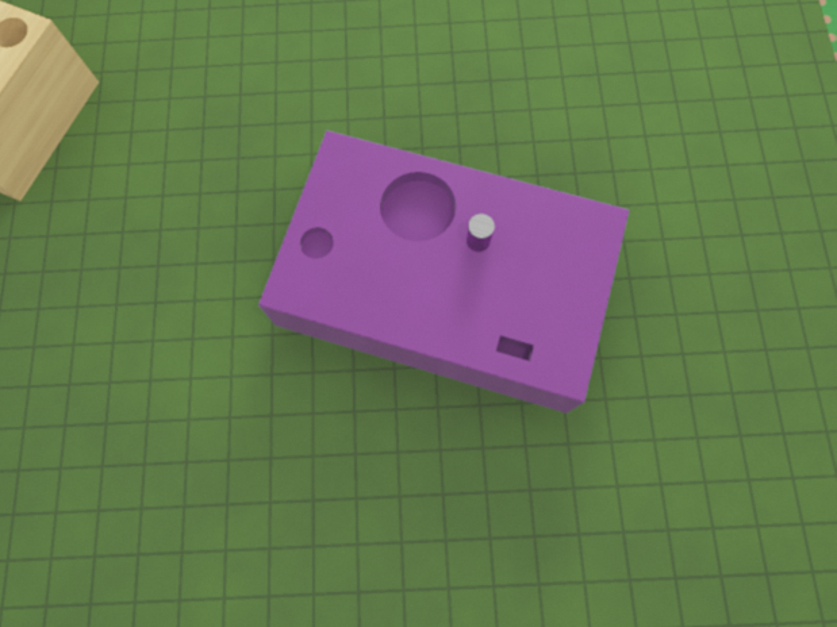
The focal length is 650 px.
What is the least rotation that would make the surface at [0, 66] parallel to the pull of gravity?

90 degrees

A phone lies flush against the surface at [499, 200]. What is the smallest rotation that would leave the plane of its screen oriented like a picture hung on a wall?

90 degrees

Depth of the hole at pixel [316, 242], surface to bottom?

0.2 inches

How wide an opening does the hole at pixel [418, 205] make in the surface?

1.5 inches

